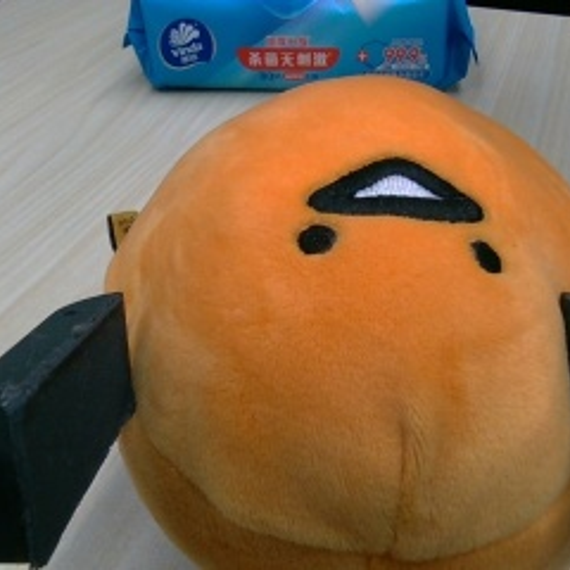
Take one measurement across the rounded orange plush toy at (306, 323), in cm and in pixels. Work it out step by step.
Physical span ≈ 7.2 cm
Edges: (129, 323), (561, 323)
Apparent span = 561 − 129 = 432 px
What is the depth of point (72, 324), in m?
0.076
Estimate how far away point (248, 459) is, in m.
0.073
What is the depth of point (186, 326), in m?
0.080
